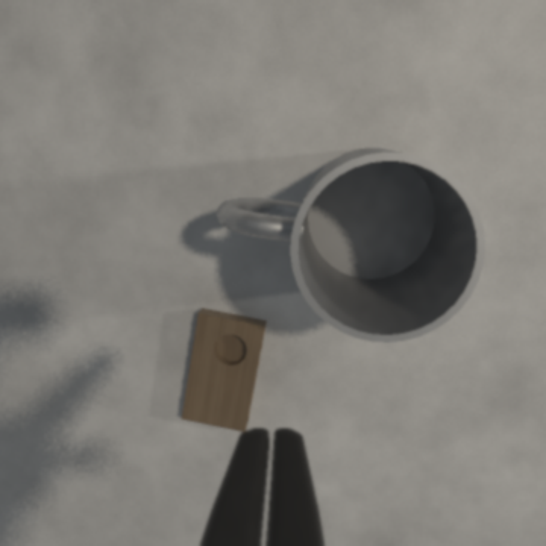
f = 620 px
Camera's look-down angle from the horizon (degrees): 76 deg
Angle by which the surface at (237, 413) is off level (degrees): 0 deg
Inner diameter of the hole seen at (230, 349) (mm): 18 millimeters
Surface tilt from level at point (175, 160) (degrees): 0 deg
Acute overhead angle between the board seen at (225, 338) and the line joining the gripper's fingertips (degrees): 79 deg
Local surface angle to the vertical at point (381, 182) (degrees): 90 deg
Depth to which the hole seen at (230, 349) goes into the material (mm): 7 millimeters
